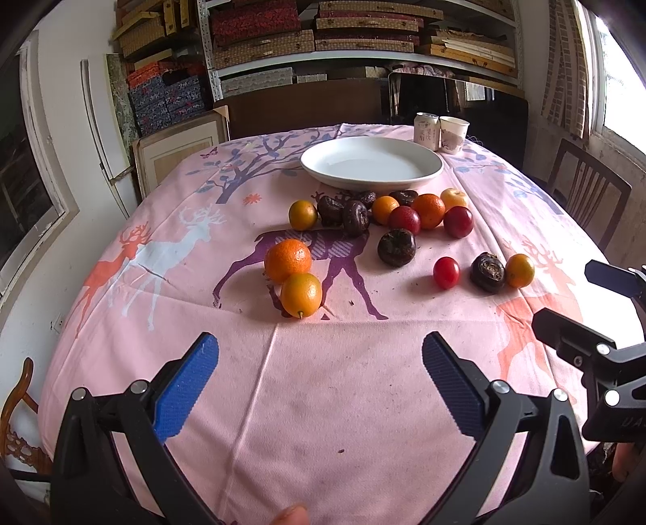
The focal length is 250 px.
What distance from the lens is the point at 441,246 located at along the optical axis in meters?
0.27

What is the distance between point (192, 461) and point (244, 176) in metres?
0.48

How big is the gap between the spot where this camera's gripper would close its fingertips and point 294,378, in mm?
67

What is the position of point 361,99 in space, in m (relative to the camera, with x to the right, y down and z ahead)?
(0.221, -0.869, 1.080)

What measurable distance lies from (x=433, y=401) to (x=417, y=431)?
0.03m

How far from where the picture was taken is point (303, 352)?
0.19 m

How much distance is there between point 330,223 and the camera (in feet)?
1.00

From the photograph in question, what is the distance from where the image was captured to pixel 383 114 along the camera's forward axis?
112.6cm

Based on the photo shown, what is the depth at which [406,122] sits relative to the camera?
1097 mm

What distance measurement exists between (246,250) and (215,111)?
46.78 inches

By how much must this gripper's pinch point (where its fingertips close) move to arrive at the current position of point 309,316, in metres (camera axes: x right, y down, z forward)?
(-0.009, 0.010, 0.087)

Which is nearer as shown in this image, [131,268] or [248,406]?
[248,406]

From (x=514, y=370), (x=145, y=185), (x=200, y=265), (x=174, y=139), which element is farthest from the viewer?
(x=145, y=185)

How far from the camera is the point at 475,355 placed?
0.16 m

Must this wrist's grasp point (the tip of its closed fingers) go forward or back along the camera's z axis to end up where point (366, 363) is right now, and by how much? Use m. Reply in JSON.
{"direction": "forward", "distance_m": 0.044}

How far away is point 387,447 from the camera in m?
0.12

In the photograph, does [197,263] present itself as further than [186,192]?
No

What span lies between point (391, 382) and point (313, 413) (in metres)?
0.06

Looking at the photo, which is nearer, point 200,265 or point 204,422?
point 204,422

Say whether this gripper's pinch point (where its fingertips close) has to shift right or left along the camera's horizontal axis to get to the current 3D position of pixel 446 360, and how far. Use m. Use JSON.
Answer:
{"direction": "right", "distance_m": 0.050}

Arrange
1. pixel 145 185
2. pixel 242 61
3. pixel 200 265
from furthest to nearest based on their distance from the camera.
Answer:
pixel 145 185 → pixel 242 61 → pixel 200 265

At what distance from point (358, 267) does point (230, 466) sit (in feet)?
0.71

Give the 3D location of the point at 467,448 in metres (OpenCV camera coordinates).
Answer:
(0.099, 0.122, 0.109)

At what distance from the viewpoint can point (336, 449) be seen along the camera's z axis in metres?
0.13

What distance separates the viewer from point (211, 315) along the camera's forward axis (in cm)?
22.6

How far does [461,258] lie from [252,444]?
10.76 inches

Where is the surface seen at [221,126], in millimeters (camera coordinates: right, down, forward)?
(-518, -739, 1093)
